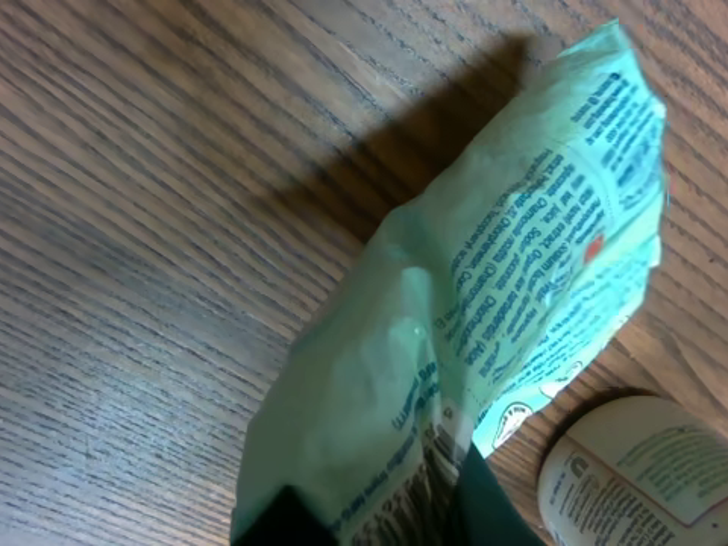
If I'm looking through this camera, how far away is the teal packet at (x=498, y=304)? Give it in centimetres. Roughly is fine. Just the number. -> 8
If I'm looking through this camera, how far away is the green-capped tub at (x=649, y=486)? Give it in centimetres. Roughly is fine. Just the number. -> 14
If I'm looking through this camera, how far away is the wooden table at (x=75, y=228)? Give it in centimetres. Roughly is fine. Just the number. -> 12
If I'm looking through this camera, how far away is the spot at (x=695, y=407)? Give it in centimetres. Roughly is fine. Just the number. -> 18
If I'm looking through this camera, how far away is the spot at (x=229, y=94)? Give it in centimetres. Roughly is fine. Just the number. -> 12
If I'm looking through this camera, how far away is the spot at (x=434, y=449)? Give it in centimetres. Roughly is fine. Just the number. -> 7
